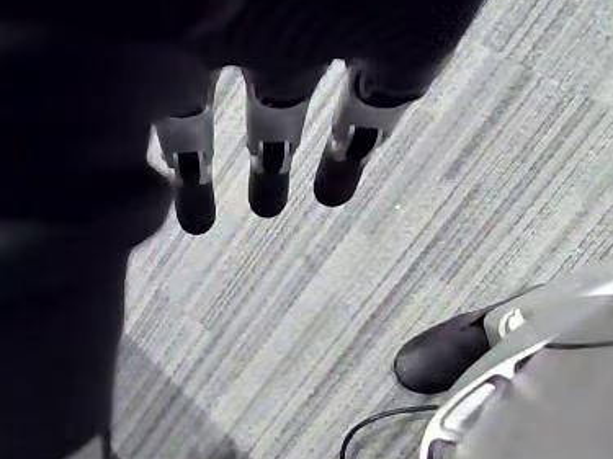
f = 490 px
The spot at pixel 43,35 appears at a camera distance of 4.6 centimetres.
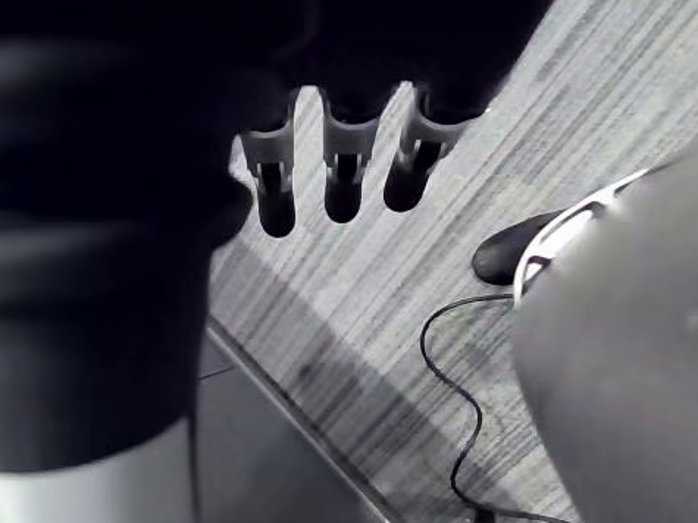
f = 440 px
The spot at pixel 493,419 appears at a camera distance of 61.9 centimetres.
